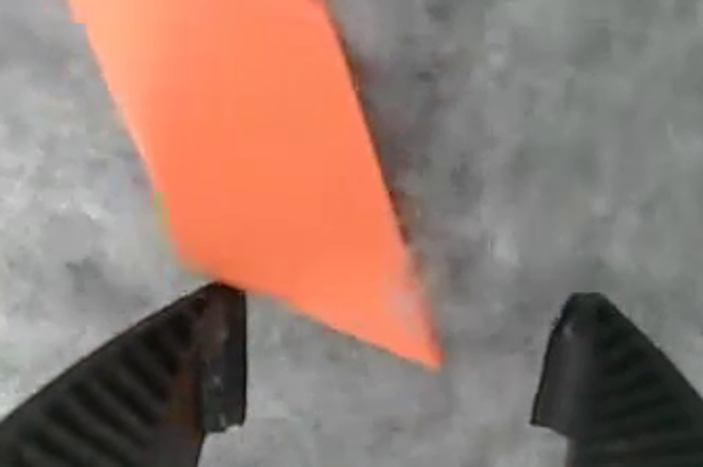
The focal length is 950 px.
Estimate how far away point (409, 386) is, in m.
0.135
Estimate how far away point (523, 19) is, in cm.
11.4
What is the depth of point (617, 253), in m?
0.126
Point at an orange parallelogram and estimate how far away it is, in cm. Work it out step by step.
Pixel: (228, 127)
Edges: (135, 149), (345, 55)
Size in the image = √((345 - 135)² + (149 - 55)²) = 230 px
Physical size ≈ 2.9 cm
Distance from the camera = focal length × physical size / size in the image = 950 × 2.9 / 230 = 12.0 cm
